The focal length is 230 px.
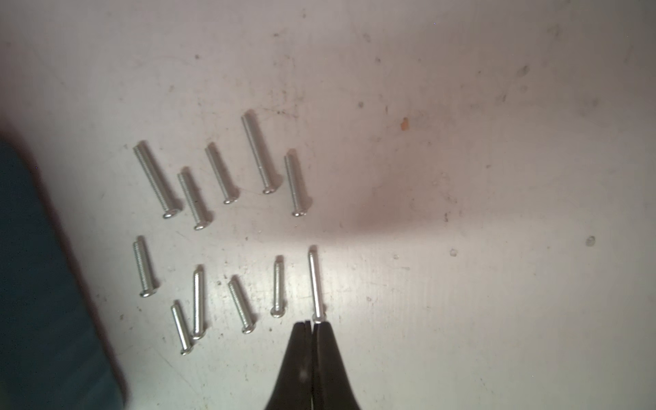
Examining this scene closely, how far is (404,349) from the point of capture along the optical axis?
0.503ft

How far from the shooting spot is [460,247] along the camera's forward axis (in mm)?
139

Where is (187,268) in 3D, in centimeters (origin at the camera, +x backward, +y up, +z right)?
(-14.7, -3.8, -8.4)

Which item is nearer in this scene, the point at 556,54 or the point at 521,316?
the point at 556,54

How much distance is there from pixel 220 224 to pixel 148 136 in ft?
0.204

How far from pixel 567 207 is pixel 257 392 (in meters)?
0.227

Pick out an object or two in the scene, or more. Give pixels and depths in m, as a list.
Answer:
- long thin silver screw (314, 284): 0.145 m
- small silver-grey metal screws (155, 179): 0.135 m

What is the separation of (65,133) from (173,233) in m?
0.081

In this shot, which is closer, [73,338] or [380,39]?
[380,39]

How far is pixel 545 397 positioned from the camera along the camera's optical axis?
158mm

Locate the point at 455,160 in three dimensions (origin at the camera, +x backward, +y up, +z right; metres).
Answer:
(-0.130, 0.024, 0.077)

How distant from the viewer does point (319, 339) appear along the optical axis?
8.0 centimetres

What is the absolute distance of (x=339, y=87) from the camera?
12.5cm

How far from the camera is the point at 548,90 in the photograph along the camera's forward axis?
0.122m

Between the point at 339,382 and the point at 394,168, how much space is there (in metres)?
0.101

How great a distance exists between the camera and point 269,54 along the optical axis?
4.85 inches

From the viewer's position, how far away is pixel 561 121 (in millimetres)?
125
